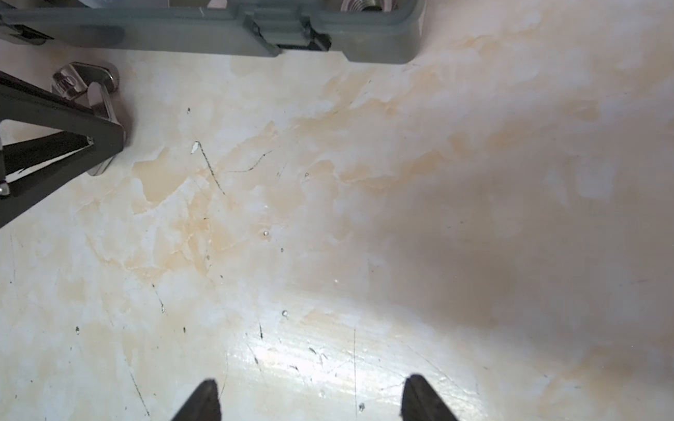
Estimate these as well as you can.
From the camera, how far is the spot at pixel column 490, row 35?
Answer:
0.154m.
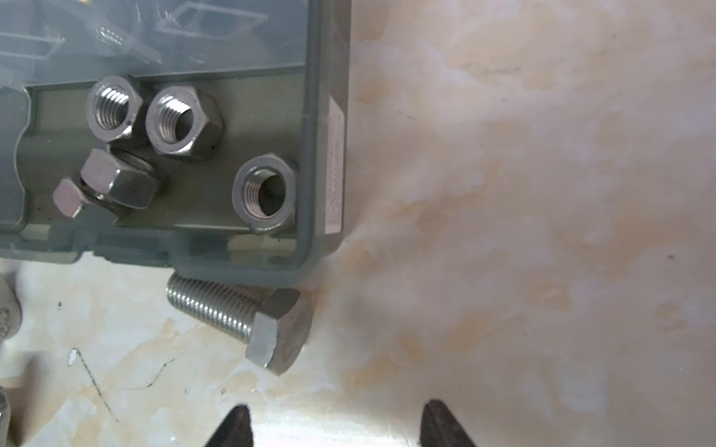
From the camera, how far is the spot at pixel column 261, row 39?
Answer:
0.116m.
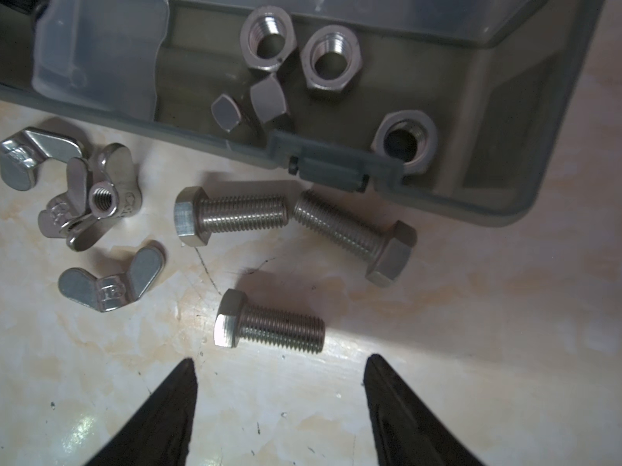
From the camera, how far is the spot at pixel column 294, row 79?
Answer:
0.120m.
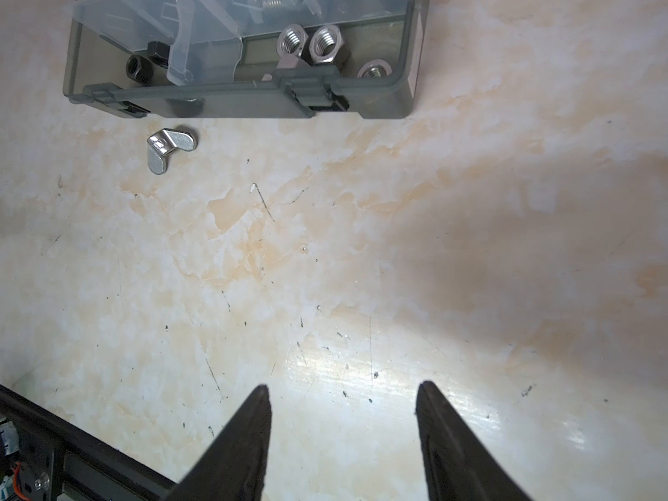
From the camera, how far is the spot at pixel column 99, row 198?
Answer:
0.312m.
